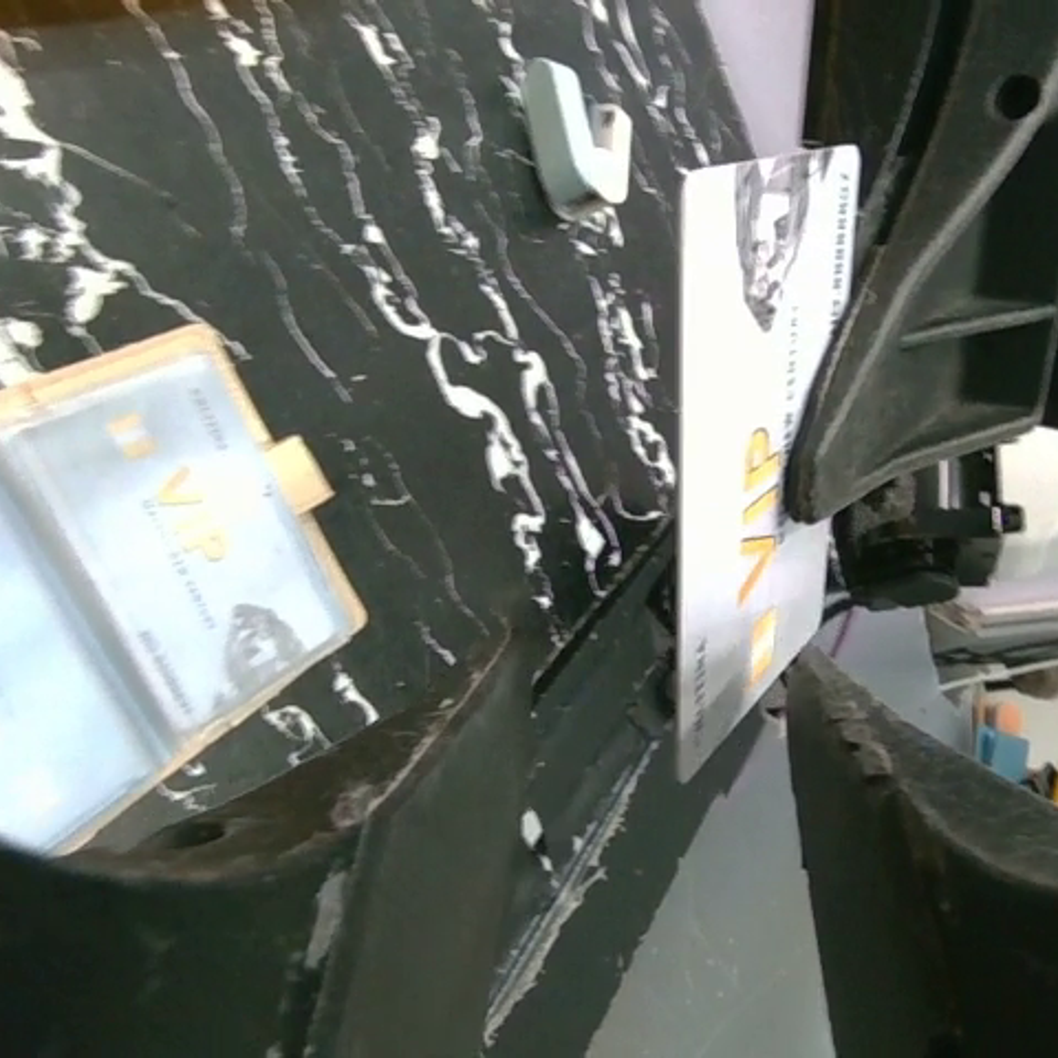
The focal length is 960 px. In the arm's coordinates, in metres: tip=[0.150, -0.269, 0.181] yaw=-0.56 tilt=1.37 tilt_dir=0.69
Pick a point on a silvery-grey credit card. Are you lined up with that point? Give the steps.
Silvery-grey credit card: at (754, 444)
Going straight down, the gripper lands at: (650, 651)
Error right in the image ≈ -0.011 m (measured in the arm's xy plane; from this camera angle, the point appears right of the landing spot)
Error up in the image ≈ 0.025 m
Image right, in the arm's axes = (cos(yaw), sin(yaw)) = (cos(-0.56), sin(-0.56)) = (0.847, -0.531)
Image up, in the arm's axes = (-sin(yaw), cos(yaw)) = (0.531, 0.847)
Move = error right × image right + error up × image up = -0.011 × (0.847, -0.531) + 0.025 × (0.531, 0.847) = (0.004, 0.027) m
Target = tip + move = (0.150, -0.269) + (0.004, 0.027) = (0.154, -0.242) m
Distance to move = √(0.004² + 0.027²) = 0.027 m
Lined up (within 0.02 m)? 0.027 ≥ 0.02, so no
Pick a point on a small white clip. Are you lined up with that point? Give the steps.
Small white clip: at (576, 122)
Going straight down, the gripper lands at: (650, 651)
Error right in the image ≈ 0.148 m (measured in the arm's xy plane; from this camera angle, the point appears left of the landing spot)
Error up in the image ≈ 0.283 m
Image right, in the arm's axes = (cos(yaw), sin(yaw)) = (cos(-0.56), sin(-0.56)) = (0.847, -0.531)
Image up, in the arm's axes = (-sin(yaw), cos(yaw)) = (0.531, 0.847)
Move = error right × image right + error up × image up = 0.148 × (0.847, -0.531) + 0.283 × (0.531, 0.847) = (0.276, 0.161) m
Target = tip + move = (0.150, -0.269) + (0.276, 0.161) = (0.426, -0.108) m
Distance to move = √(0.276² + 0.161²) = 0.320 m
Lined up (within 0.02 m)? 0.320 ≥ 0.02, so no
